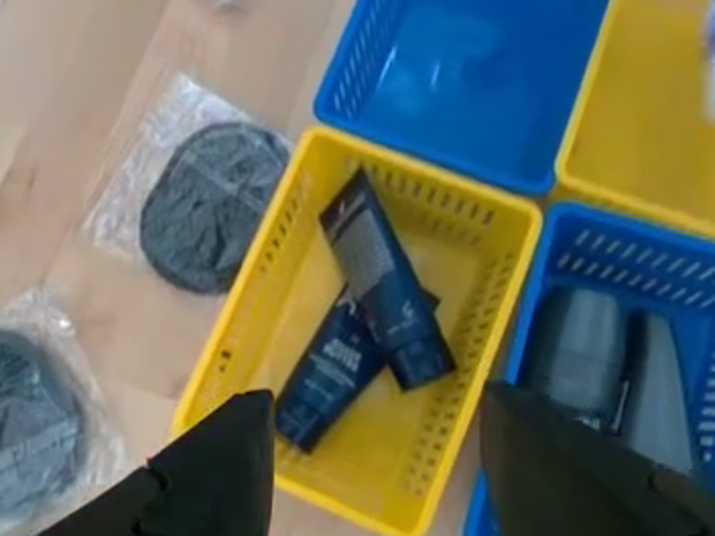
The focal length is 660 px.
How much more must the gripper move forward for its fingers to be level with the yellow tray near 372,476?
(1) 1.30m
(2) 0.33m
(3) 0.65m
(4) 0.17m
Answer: (4)
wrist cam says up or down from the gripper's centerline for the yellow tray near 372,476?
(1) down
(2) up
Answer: (1)
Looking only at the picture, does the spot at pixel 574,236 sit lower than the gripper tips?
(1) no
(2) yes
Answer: (1)
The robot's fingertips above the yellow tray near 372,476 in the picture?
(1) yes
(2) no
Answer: (1)
